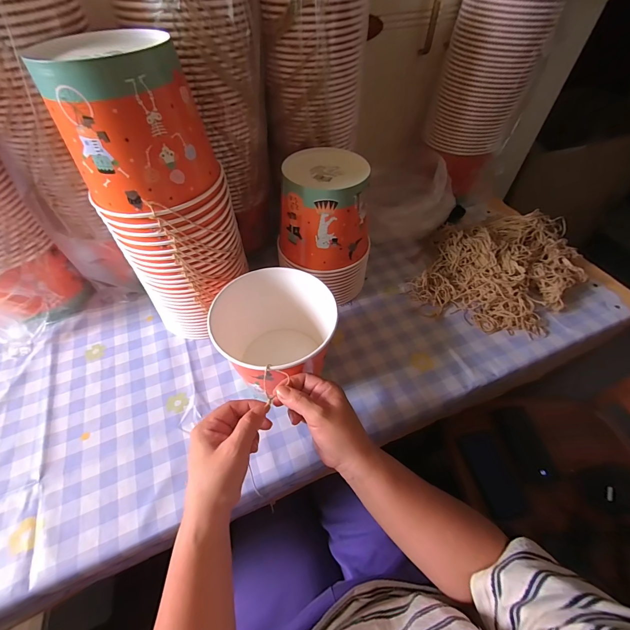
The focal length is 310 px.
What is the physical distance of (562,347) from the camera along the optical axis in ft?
1.78

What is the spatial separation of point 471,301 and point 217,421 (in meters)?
0.48

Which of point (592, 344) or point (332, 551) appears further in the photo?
point (592, 344)

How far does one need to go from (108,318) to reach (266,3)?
542 millimetres

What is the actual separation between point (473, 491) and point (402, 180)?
2.317 ft

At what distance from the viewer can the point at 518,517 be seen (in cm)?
63.4

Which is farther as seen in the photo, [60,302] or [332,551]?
[60,302]

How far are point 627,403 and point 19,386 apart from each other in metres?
1.25

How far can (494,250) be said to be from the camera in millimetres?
594

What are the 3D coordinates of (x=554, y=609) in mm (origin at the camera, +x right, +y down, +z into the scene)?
(190, 234, 247)

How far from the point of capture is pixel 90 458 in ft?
1.37

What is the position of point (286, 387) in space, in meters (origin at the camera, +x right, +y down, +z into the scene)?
(-0.032, 0.082, 0.354)

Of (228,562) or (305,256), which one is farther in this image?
(305,256)

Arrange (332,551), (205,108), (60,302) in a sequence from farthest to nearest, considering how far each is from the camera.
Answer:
1. (60,302)
2. (332,551)
3. (205,108)

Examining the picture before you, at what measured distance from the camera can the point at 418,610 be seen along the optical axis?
0.32 meters

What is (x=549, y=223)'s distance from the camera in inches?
25.49

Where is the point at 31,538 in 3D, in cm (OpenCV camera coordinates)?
(-33.1, 26.1, 36.3)

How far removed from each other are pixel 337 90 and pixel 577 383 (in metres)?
0.91

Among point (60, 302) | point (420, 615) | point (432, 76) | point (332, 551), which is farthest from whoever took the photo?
point (432, 76)

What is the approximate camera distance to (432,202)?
24.14 inches

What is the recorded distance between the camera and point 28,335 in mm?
542

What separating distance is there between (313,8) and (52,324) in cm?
64.0

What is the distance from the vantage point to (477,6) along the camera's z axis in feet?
1.69
